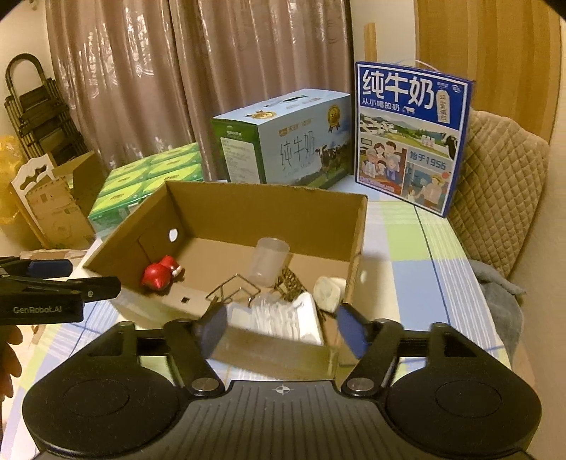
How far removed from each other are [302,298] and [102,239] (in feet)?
1.456

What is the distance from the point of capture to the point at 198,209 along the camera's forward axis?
17.33 inches

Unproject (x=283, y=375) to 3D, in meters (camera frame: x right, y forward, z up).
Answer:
(0.001, 0.268, -0.144)

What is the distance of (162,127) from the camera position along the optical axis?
136.5 cm

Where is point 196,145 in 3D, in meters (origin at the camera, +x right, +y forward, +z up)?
(-0.225, 0.634, 0.262)

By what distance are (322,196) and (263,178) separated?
0.419 feet

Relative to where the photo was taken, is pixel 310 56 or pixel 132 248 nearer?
pixel 132 248

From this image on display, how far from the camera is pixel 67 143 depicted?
1.290 meters

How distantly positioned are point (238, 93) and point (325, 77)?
46.7 cm

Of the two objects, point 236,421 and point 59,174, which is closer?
point 236,421

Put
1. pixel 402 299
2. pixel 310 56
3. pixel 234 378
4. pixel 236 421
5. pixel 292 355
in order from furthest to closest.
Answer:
pixel 310 56 > pixel 402 299 > pixel 234 378 > pixel 292 355 > pixel 236 421

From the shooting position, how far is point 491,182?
0.499m

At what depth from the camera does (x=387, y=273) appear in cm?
39.0

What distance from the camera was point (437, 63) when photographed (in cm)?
39.3

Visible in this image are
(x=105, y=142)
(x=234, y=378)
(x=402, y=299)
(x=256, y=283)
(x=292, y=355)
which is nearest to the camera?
(x=292, y=355)

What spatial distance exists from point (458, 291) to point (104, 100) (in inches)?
75.09

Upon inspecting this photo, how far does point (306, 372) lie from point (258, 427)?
21.4 centimetres

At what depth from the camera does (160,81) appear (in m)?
1.162

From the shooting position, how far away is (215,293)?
1.296ft

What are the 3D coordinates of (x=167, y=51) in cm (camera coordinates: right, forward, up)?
(-61.1, 103.3, 103.2)

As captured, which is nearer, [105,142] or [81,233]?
[81,233]

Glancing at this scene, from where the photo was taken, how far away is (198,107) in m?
1.204

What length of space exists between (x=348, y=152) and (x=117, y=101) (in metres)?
1.470
